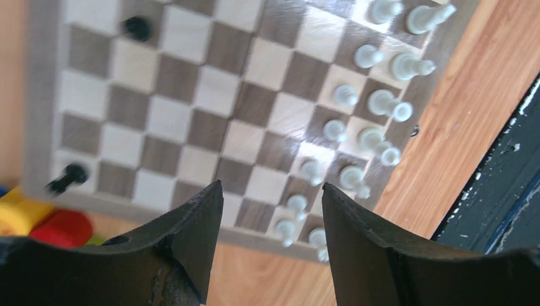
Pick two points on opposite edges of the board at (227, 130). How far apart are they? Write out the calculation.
Actual size ~ 29.5 cm
Edges: (27, 130), (412, 130)
Size in the image = 412 - 27 = 385 px
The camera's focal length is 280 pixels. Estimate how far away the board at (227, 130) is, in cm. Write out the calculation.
Depth = focal length * actual size / size in the image = 280 * 29.5 / 385 = 21.5 cm
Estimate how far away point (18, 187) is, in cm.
24.0
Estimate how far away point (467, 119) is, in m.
0.249
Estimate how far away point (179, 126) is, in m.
0.207
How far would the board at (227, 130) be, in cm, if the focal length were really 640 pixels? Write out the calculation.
Depth = focal length * actual size / size in the image = 640 * 29.5 / 385 = 49.0 cm
